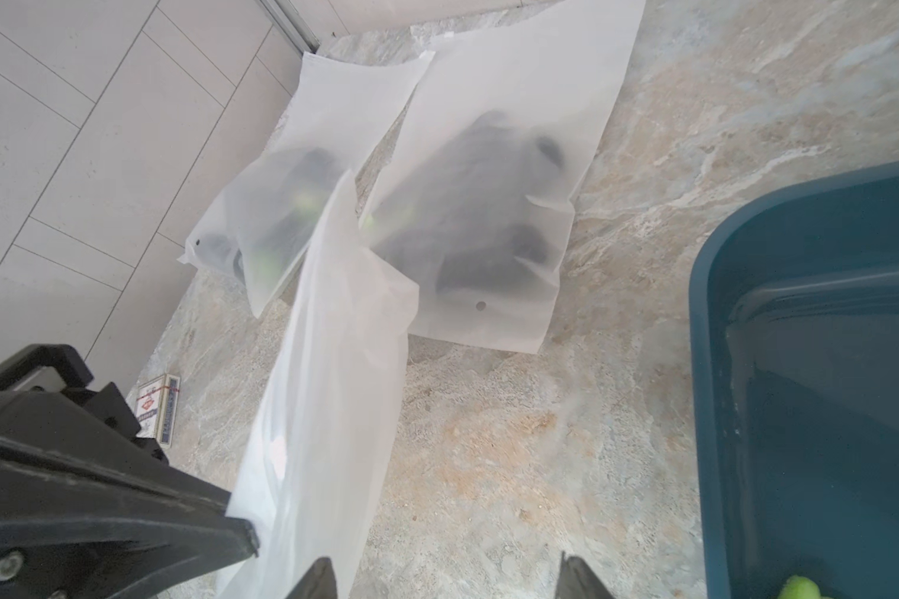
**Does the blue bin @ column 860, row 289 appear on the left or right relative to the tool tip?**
right

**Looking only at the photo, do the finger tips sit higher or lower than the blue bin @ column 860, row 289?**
lower

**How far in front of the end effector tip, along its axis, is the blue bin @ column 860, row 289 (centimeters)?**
15.7

